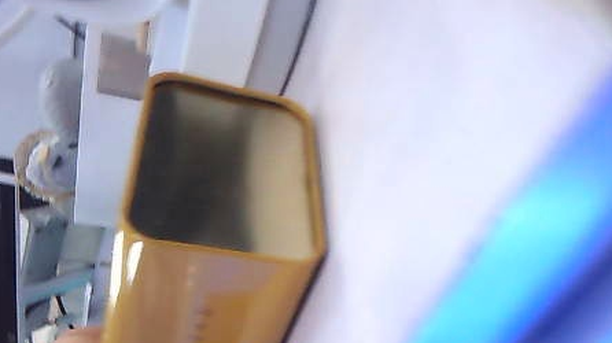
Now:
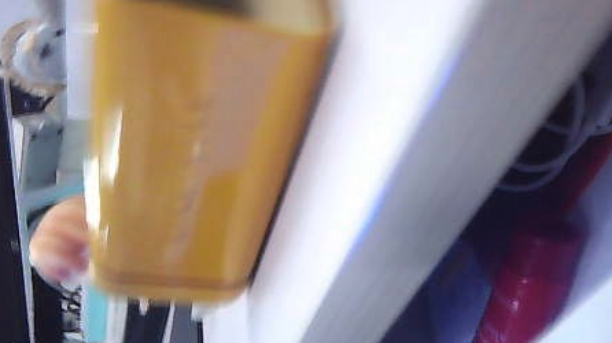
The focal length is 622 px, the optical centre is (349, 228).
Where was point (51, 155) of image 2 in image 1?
[55, 249]
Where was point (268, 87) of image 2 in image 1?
[262, 296]
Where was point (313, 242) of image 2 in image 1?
out of view
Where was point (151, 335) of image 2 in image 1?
out of view
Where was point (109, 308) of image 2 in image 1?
out of view
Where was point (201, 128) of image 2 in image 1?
[200, 326]
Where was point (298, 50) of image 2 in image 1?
[289, 270]
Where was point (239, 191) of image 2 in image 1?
out of view
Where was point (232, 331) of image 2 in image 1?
out of view
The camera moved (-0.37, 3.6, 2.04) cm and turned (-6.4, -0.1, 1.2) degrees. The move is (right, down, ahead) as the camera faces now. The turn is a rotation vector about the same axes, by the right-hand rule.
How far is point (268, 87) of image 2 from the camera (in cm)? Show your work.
In image 1: (262, 296)
Lens distortion: small
With the camera's turn undone = (262, 296) rotated by (6.4, 0.1, -1.2) degrees = (264, 228)
Parallax in y = 228 − 87 = 141 px
Pixels from centre = 228 − 228 = 0 px
Depth = (focal length × move down − pixels from centre × move ahead) ÷ parallax = (622 × 3.6 − 0 × 2.04) ÷ 141 = (2239.2 − 0) ÷ 141 = 2239.2 ÷ 141 = 15.9 cm
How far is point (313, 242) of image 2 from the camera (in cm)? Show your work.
In image 1: out of view, so can't triangulate
Depth by eye ≈ 15.9 cm
